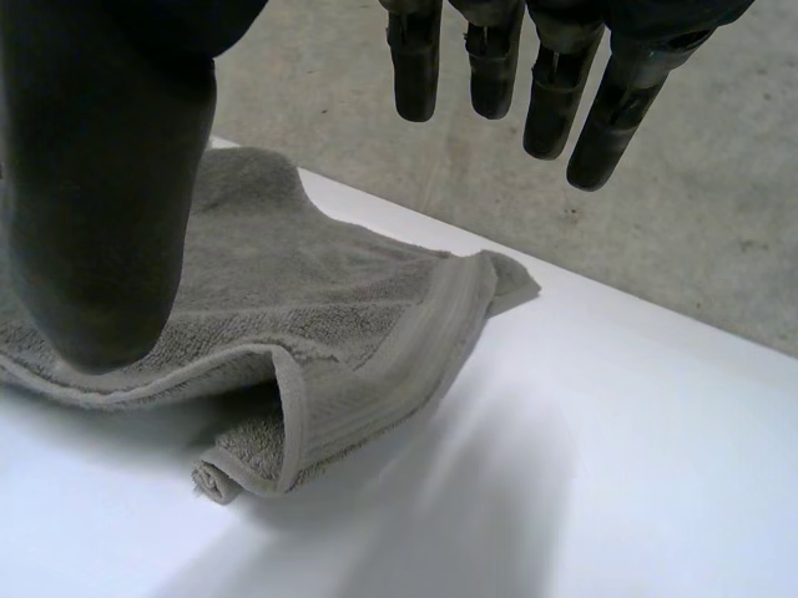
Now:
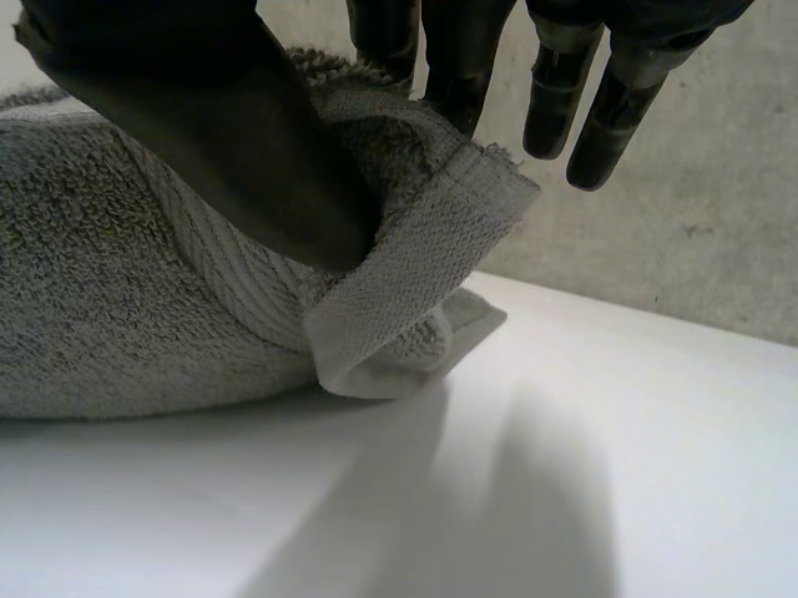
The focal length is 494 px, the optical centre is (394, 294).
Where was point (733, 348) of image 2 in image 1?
[765, 365]
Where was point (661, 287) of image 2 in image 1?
[705, 295]
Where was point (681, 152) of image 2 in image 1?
[751, 165]
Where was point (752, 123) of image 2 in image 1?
out of view
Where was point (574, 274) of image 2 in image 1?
[620, 270]
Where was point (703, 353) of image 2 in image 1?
[733, 366]
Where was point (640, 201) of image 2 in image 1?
[699, 208]
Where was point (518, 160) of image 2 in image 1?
hidden
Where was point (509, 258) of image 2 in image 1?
[558, 246]
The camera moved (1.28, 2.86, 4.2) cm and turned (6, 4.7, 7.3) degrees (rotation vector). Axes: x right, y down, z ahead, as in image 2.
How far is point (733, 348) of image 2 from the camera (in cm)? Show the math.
In image 1: (765, 365)
Lens distortion: small
Corrected for the turn = (765, 365) rotated by (-6, -4.7, -7.3) degrees = (719, 369)
Parallax in y = 369 - 348 = 21 px
Pixels from centre = 369 - 294 = 75 px
Depth = (focal length * move down - pixels from centre * move ahead) / parallax = (494 * 2.86 - 75 * 4.2) / 21 = (1412.84 - 315) / 21 = 1097.84 / 21 = 52.3 cm
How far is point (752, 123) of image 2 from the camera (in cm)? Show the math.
In image 1: out of view, so can't triangulate
Depth by eye: about 53.4 cm
